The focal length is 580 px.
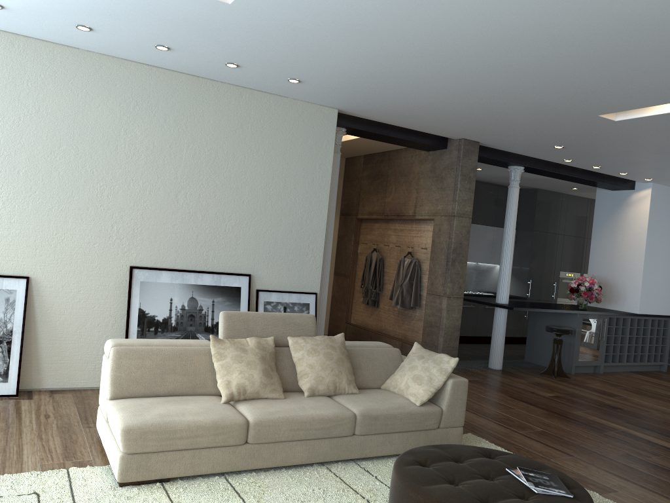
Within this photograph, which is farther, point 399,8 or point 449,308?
point 449,308

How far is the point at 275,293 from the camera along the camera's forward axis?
6058 mm

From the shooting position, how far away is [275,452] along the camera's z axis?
374 centimetres

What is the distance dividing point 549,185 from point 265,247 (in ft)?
21.4

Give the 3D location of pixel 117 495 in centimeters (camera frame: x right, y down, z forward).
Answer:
(-120, 135, 320)

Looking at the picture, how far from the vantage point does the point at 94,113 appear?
514 cm

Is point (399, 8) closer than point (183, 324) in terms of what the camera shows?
Yes

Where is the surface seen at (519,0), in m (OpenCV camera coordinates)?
(1.04, -1.42, 3.29)

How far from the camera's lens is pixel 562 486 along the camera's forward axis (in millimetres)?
3053

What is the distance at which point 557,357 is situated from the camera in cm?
812

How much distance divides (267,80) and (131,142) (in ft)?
4.54

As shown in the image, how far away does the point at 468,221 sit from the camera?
23.9 feet

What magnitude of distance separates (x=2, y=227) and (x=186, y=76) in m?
2.11

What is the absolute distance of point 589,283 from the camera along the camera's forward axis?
901 centimetres

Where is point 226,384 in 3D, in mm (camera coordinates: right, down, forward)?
(-734, 903, 3934)

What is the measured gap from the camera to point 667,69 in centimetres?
412

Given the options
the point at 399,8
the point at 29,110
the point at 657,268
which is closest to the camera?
the point at 399,8

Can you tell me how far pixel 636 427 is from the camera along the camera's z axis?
586 centimetres

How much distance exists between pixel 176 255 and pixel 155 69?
1.74 m

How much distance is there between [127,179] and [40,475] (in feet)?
9.10

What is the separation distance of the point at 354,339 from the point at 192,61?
5.17m

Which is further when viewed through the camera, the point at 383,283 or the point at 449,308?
the point at 383,283

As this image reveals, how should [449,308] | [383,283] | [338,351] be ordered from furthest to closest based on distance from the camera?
[383,283] > [449,308] > [338,351]
